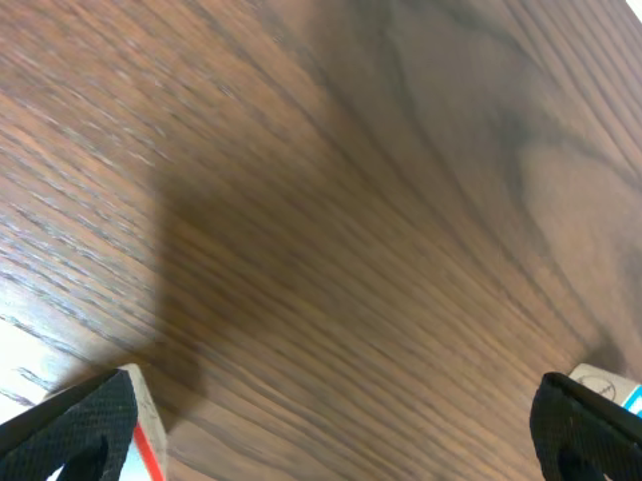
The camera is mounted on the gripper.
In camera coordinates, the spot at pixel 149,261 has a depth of six inches.
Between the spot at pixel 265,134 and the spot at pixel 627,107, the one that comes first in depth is the spot at pixel 265,134.
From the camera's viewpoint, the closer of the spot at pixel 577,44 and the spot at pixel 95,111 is the spot at pixel 95,111.
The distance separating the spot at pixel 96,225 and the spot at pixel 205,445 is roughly three inches.
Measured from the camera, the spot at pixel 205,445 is six inches away.
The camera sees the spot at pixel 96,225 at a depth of five inches.
